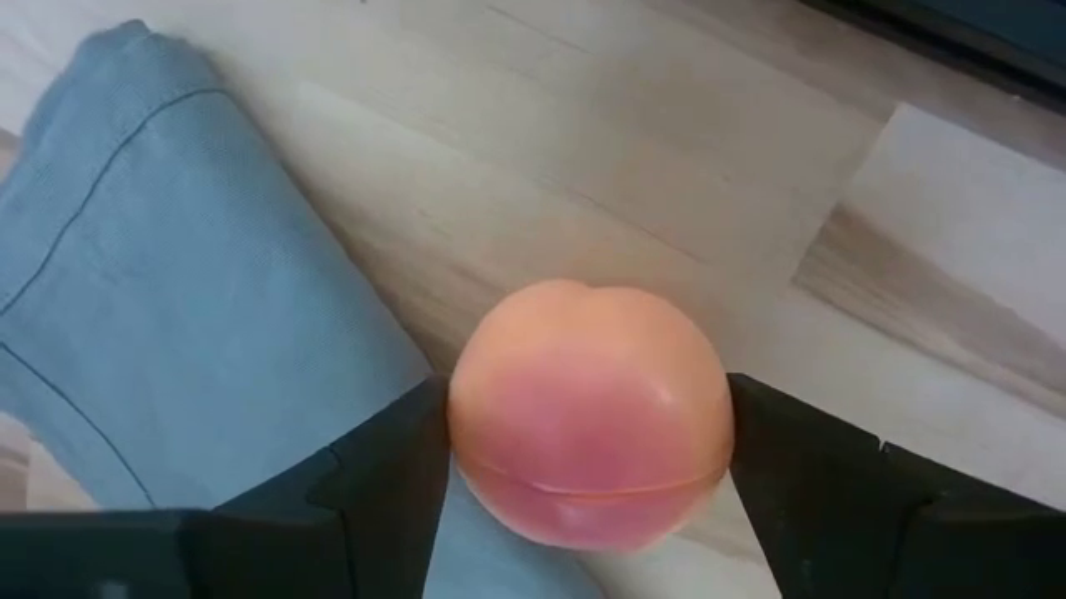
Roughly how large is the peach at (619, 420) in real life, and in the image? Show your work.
Real size ≈ 4.9 cm
Opposite edges: (450, 399), (732, 435)
Apparent size = √((732 − 450)² + (435 − 399)²) = 284 px
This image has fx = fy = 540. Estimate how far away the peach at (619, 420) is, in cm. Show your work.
Distance = focal length × real size / apparent size = 540 × 4.9 / 284 = 9.3 cm
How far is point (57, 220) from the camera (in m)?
0.125
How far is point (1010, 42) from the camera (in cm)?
8.7
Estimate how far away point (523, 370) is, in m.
0.089
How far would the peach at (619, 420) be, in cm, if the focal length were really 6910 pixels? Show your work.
Distance = focal length × real size / apparent size = 6910 × 4.9 / 284 = 119.2 cm
